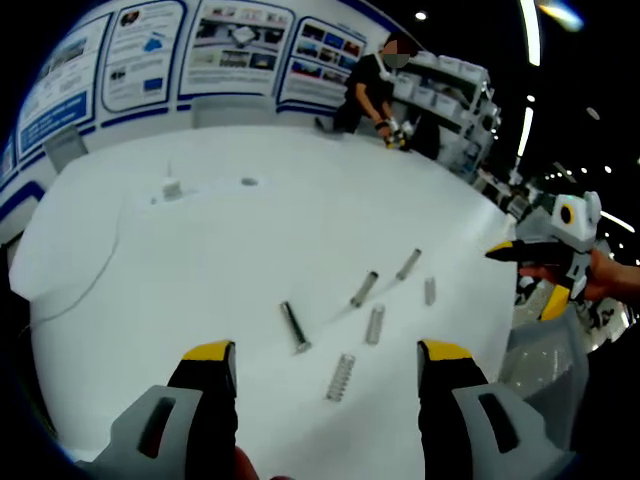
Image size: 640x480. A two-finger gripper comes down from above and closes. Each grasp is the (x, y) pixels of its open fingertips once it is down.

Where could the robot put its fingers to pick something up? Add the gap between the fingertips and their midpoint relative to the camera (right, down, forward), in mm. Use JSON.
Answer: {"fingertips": [[280, 330], [305, 321]], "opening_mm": 32, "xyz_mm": [-33, 89, 220]}

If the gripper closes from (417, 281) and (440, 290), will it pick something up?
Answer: Yes

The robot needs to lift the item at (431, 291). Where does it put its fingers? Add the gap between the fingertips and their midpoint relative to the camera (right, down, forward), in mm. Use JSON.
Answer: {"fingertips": [[416, 284], [442, 296]], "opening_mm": 56, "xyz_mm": [178, 77, 317]}

